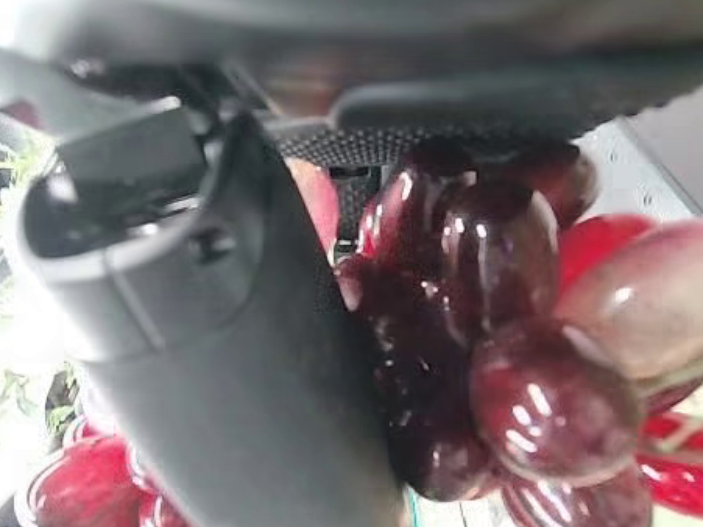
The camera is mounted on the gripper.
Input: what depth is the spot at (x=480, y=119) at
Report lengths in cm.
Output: roughly 6.2 centimeters
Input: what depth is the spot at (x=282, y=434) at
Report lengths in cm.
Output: roughly 6.7 centimeters
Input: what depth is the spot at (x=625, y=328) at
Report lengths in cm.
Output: roughly 8.5 centimeters
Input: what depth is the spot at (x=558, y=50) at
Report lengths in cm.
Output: roughly 5.1 centimeters
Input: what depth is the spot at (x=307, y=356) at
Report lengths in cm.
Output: roughly 6.8 centimeters
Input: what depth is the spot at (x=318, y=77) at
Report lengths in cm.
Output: roughly 5.4 centimeters
